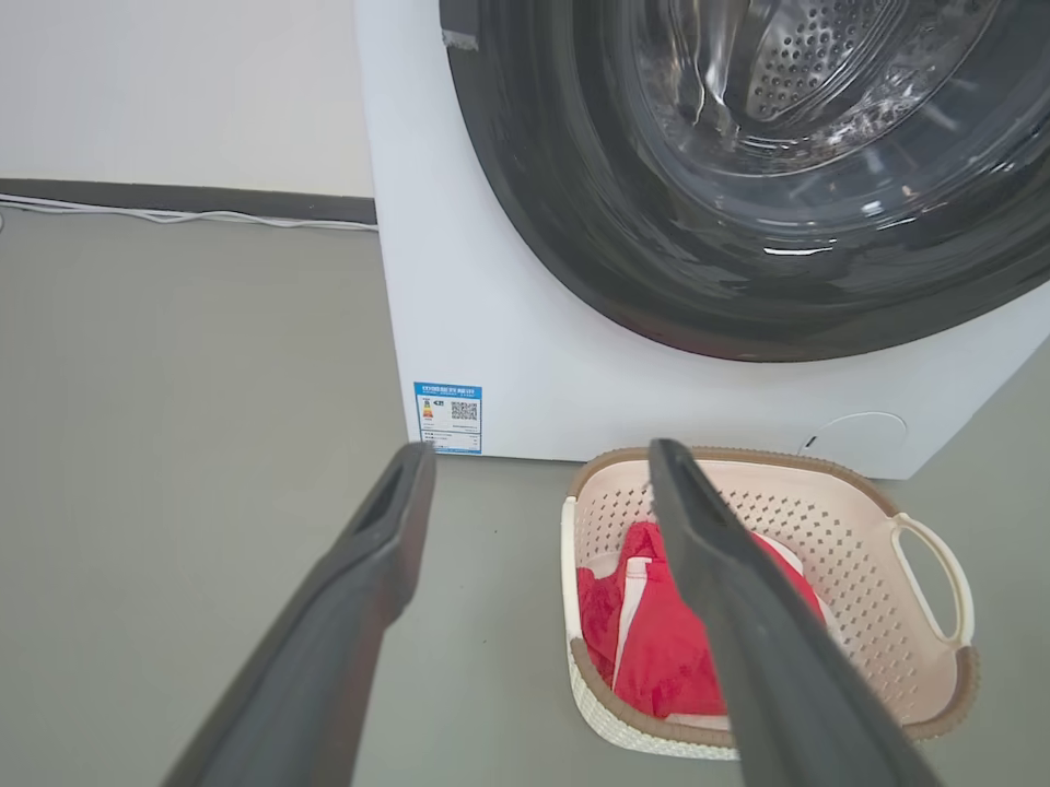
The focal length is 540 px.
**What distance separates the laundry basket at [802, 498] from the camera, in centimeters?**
52.2 centimeters

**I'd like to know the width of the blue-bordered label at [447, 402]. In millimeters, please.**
71 millimeters

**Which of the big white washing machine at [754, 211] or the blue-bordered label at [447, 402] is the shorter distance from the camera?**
the big white washing machine

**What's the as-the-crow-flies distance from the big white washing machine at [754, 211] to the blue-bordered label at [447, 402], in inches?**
13.6 inches

